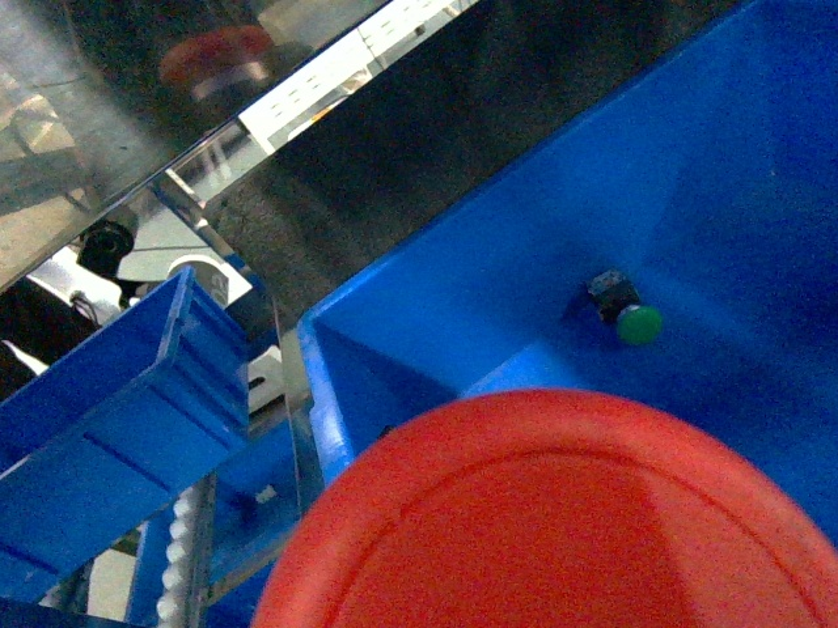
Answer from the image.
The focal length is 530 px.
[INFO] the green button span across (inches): 1.5
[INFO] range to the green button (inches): 17.0
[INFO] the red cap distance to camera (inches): 3.1
